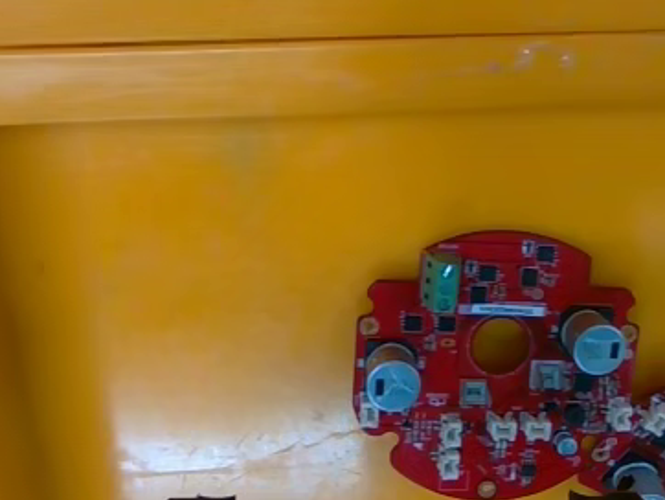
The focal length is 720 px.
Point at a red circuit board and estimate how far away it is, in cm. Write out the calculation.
Pixel: (537, 287)
Edges: (357, 357), (630, 373)
Apparent span = sqrt((630 - 357)^2 + (373 - 357)^2) = 273 px
Real span: about 9.0 cm
Depth = focal length * real span / apparent span = 720 * 9.0 / 273 = 23.7 cm
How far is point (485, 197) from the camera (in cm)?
22.4
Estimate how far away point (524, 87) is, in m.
0.149
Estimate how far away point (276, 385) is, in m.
0.240
